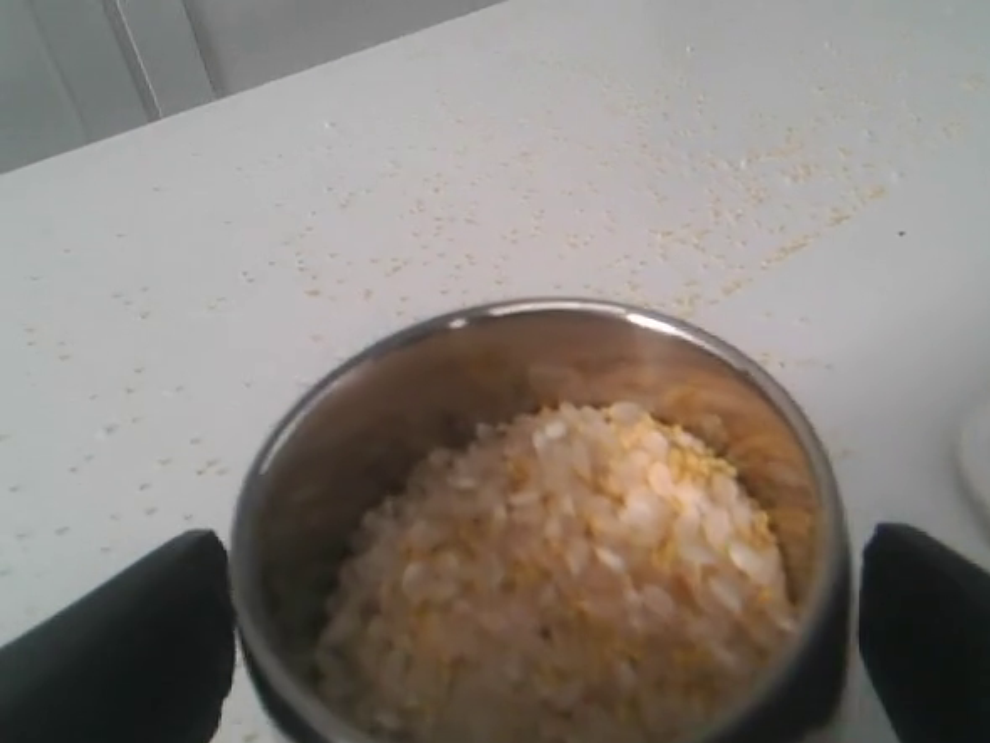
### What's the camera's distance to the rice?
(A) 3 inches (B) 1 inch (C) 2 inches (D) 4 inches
D

